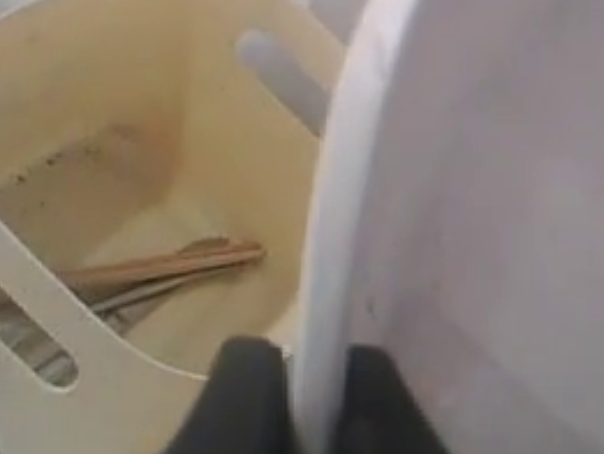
(1) Out of the spot at <255, 211> and the spot at <42, 325>, which is closer in? Format: JSON
Solution: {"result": "spot at <42, 325>"}
(2) How far away from the viewer does the spot at <54, 163> sit in inches? Format: JSON
Solution: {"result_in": 24.8}
(3) dist the chopsticks located at <144, 265> to the spot at <54, 163> in inches? Format: JSON
Solution: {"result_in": 2.9}
(4) Could you work out the distance between the spot at <93, 130> and the spot at <255, 211> in inches? Format: JSON
Solution: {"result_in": 4.1}
(5) Along the viewing direction, how far away is the spot at <93, 79> in inches? Format: JSON
Solution: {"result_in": 23.6}
(6) Distance from the spot at <42, 325> to the spot at <93, 79> in inches? Format: JSON
Solution: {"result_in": 8.6}
(7) how far away is the chopsticks located at <144, 265> from the camera in this shot
In inches, please. Format: JSON
Solution: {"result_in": 25.1}
(8) Tell me how far it is between the spot at <77, 276> and the spot at <251, 8>. In inches, please. Format: JSON
Solution: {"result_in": 6.7}
